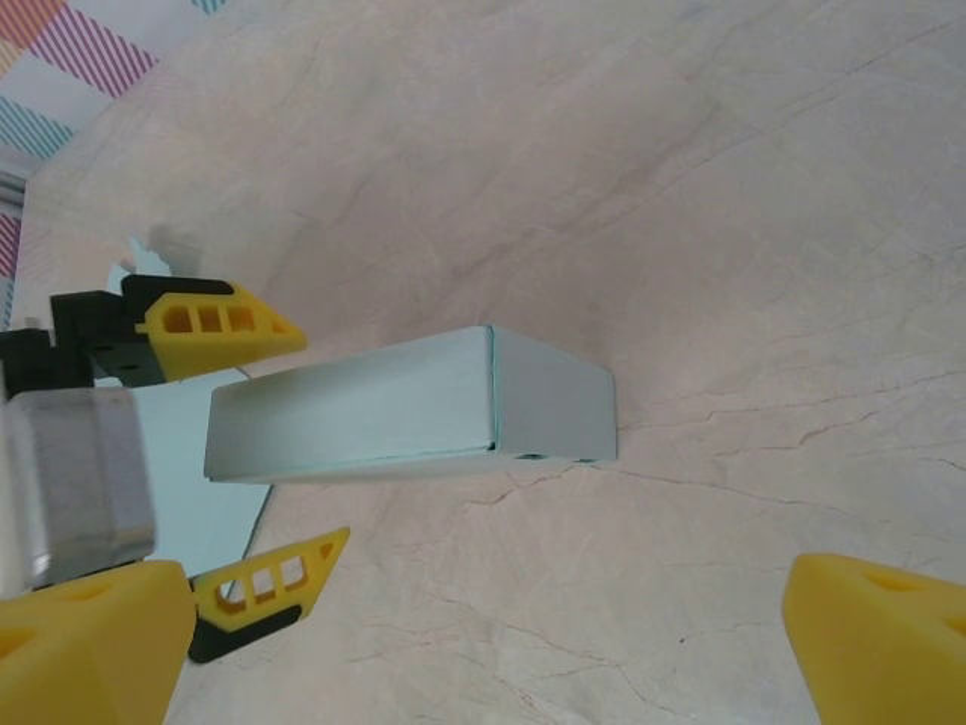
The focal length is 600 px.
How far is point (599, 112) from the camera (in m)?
0.30
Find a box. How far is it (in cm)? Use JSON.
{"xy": [474, 399], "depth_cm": 18.8}
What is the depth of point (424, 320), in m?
0.34
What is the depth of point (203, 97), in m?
0.53
